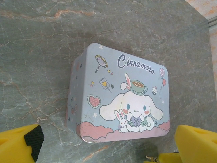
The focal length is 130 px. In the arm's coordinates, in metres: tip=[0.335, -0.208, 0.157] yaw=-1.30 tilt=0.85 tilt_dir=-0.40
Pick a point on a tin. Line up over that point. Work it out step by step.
Tin: at (118, 95)
Where the gripper would land: (57, 117)
Gap right in the image: about 0.065 m
Gap up in the image: about 0.032 m
Image right, in the arm's axes = (cos(yaw), sin(yaw)) = (cos(-1.30), sin(-1.30)) = (0.267, -0.964)
Image up, in the arm's axes = (-sin(yaw), cos(yaw)) = (0.964, 0.267)
Move = gap right * image right + gap up * image up = 0.065 * (0.267, -0.964) + 0.032 * (0.964, 0.267) = (0.048, -0.054) m
New position = tip + move = (0.335, -0.208) + (0.048, -0.054) = (0.383, -0.262) m
Distance to move = sqrt(0.048^2 + (-0.054)^2) = 0.072 m
Lined up already (within 0.02 m)? 0.072 >= 0.02, so no
